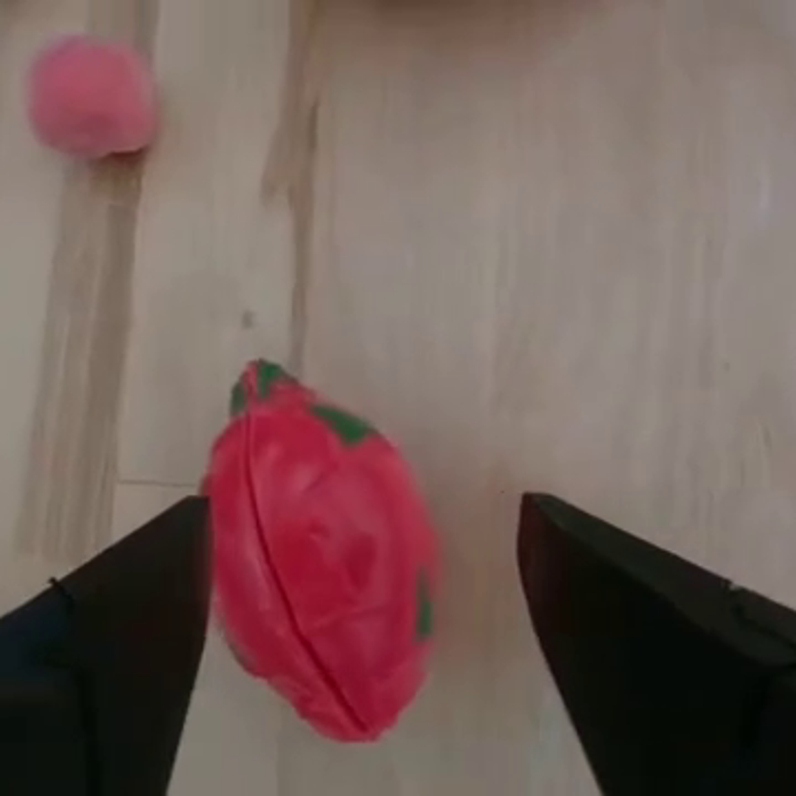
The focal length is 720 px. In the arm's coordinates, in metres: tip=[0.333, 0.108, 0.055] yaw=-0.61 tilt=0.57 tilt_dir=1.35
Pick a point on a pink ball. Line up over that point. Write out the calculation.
Pink ball: pixel (93, 85)
Where the gripper would land: (379, 522)
Offset right in the image ≈ -0.071 m
Offset up in the image ≈ 0.105 m
Image right, in the arm's axes = (cos(yaw), sin(yaw)) = (cos(-0.61), sin(-0.61)) = (0.820, -0.573)
Image up, in the arm's axes = (-sin(yaw), cos(yaw)) = (0.573, 0.820)
Move = offset right × image right + offset up × image up = -0.071 × (0.820, -0.573) + 0.105 × (0.573, 0.820) = (0.002, 0.127) m
New position = tip + move = (0.333, 0.108) + (0.002, 0.127) = (0.335, 0.235) m
Distance to move = √(0.002² + 0.127²) = 0.127 m
Lined up before the move (within 0.02 m)? 0.127 ≥ 0.02, so no
